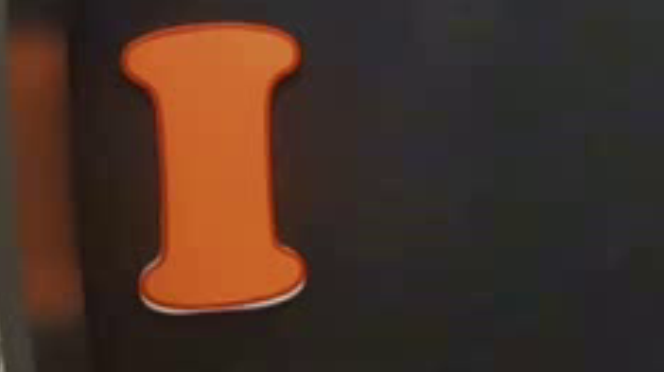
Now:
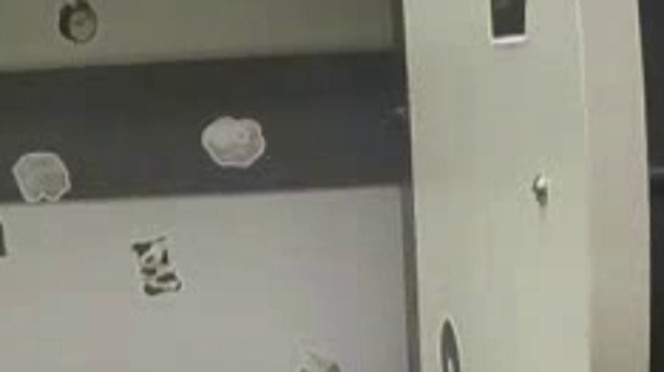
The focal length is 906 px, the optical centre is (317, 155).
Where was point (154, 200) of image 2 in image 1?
out of view
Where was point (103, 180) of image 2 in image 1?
out of view
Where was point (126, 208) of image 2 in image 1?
out of view
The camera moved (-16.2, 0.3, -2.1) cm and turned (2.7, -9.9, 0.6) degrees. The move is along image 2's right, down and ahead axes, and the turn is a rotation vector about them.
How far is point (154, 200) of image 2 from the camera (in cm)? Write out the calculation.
Same point in image 1: out of view, so can't triangulate
Depth by eye ≈ 73.2 cm
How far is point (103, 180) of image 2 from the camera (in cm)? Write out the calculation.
Same point in image 1: out of view, so can't triangulate
Depth by eye ≈ 72.7 cm
